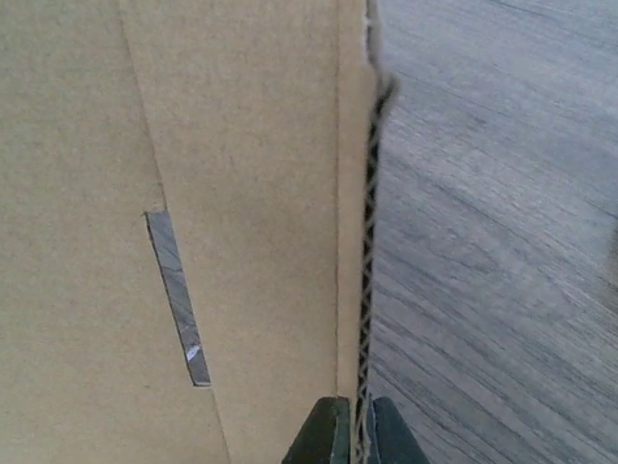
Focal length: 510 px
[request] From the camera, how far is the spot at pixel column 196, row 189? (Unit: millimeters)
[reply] About 82 millimeters
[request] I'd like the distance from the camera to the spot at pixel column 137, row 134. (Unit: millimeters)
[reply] About 78 millimeters
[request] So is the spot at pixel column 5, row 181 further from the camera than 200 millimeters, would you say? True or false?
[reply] False
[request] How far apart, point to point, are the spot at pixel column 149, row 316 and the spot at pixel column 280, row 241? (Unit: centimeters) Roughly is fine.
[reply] About 4 centimeters
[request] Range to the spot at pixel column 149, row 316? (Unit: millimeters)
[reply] About 103 millimeters
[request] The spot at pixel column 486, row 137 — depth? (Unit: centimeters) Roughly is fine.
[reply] About 28 centimeters
